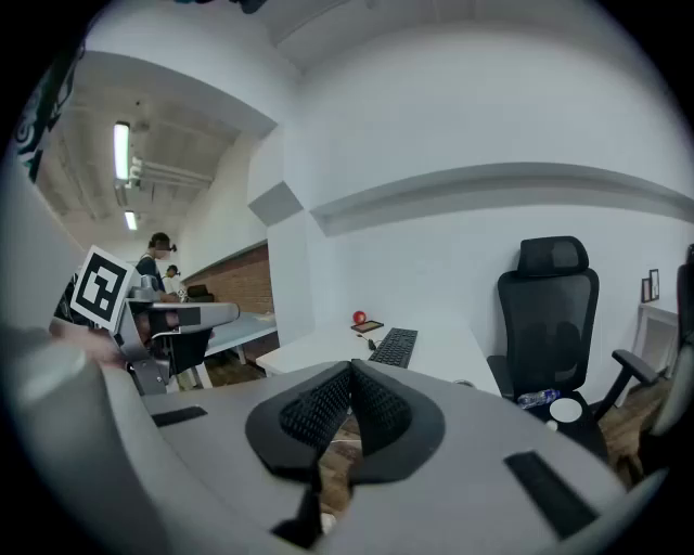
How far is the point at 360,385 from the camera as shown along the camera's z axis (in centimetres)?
9.4

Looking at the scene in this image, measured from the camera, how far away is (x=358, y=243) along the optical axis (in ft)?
3.38

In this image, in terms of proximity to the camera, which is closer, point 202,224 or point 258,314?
point 258,314

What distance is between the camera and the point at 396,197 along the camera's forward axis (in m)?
0.89

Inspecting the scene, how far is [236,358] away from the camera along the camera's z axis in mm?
2135

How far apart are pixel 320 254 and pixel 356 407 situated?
104.4cm

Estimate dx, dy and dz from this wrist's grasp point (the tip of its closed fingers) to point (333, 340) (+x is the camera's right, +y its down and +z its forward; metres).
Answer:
(-0.061, 0.259, 0.668)

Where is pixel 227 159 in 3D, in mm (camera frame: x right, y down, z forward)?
(-1888, -1854, 1910)

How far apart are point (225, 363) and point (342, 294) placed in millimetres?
2340

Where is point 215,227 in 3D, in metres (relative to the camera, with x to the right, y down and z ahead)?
(-1.965, -0.751, 2.005)

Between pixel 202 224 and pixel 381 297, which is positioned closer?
pixel 381 297

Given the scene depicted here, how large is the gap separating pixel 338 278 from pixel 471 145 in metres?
1.07

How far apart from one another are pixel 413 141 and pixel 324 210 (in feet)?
2.19

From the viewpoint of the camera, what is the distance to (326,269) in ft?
3.71

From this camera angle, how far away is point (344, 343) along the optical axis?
0.73 metres

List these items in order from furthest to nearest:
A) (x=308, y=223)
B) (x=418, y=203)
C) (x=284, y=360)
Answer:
(x=308, y=223)
(x=418, y=203)
(x=284, y=360)

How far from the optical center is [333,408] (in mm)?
83

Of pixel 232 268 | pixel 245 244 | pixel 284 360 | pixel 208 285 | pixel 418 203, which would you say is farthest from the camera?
pixel 208 285

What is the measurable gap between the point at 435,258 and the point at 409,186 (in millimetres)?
412

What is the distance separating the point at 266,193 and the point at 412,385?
120.3cm

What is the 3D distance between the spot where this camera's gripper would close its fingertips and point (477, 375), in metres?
0.50

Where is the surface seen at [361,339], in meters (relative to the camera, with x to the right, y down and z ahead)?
(0.068, 0.297, 0.749)

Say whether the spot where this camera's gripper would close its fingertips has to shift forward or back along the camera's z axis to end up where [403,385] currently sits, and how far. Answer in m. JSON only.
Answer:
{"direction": "back", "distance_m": 0.034}

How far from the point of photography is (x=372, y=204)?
38.09 inches

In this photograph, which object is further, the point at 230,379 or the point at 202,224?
the point at 202,224

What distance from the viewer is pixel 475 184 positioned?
2.213 feet

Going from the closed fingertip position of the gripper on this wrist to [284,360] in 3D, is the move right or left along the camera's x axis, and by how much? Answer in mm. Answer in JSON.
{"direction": "left", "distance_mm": 245}
